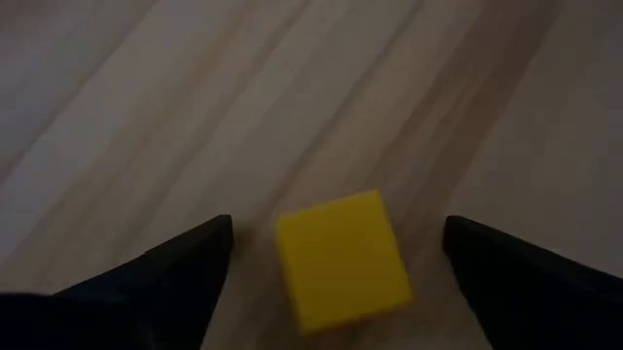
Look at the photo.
For alignment with the small yellow cube at pixel column 340, row 258, what lateral step should the arm take in inches?
About 0.1 inches to the left.
